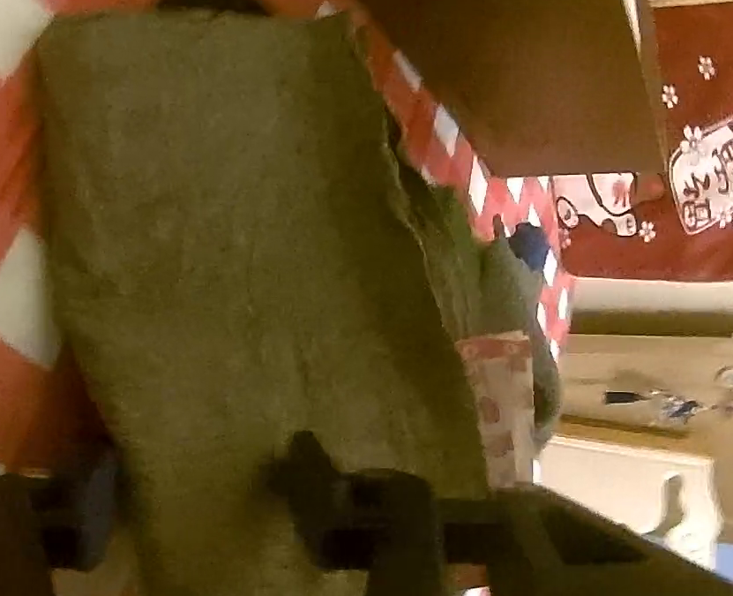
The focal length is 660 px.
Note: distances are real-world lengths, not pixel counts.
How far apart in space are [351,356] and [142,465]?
0.231 feet

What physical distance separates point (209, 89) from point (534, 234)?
231 mm

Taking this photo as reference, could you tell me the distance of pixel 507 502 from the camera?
0.319 ft

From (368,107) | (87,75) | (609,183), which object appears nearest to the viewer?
(87,75)

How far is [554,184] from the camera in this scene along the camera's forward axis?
22.03 inches

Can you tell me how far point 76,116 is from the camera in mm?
147

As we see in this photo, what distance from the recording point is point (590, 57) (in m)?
0.292

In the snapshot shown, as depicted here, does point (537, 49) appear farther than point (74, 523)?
Yes

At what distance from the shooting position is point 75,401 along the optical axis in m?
0.161

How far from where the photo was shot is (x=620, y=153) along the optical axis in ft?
1.217

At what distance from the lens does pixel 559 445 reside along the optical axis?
120.1 cm

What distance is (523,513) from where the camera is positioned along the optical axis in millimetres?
91

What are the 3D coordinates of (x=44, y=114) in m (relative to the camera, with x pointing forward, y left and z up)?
(0.148, 0.080, 0.047)

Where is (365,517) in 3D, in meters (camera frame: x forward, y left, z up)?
(0.101, -0.001, -0.035)

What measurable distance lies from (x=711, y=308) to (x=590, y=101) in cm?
86.5

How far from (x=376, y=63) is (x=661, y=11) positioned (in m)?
0.306

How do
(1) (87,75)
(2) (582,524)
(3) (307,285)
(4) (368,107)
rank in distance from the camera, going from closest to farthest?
(2) (582,524)
(1) (87,75)
(3) (307,285)
(4) (368,107)

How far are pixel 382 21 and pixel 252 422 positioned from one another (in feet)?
0.703

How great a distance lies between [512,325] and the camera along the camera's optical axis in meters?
0.320

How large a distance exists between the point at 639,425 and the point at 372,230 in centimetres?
112.1

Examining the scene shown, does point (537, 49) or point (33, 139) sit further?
point (537, 49)

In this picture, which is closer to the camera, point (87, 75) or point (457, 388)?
point (87, 75)

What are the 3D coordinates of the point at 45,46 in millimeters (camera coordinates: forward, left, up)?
(142, 78, 64)
